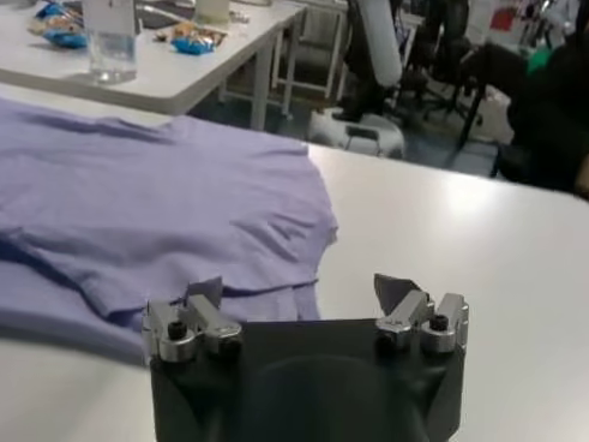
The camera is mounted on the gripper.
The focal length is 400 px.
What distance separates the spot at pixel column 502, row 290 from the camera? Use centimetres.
32.0 cm or so.

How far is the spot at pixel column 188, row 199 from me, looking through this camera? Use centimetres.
Around 36.7 cm.

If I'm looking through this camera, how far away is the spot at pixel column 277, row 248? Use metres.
The depth is 0.323 m.

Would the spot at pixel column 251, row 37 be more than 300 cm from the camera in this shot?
no

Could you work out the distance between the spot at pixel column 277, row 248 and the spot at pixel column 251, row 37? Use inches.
roughly 39.6 in

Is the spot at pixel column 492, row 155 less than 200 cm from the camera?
no

